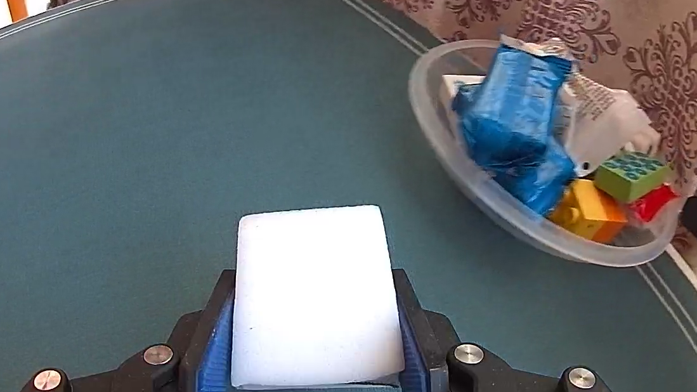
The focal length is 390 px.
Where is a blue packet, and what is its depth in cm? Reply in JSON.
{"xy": [505, 114], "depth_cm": 18.3}
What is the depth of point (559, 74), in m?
0.201
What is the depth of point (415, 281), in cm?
18.7
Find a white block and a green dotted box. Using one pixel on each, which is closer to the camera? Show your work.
White block: at (315, 314), depth ≈ 9.9 cm
Green dotted box: at (625, 177), depth ≈ 17.3 cm
Depths: 9.9 < 17.3
Answer: white block
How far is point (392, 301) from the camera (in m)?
0.101
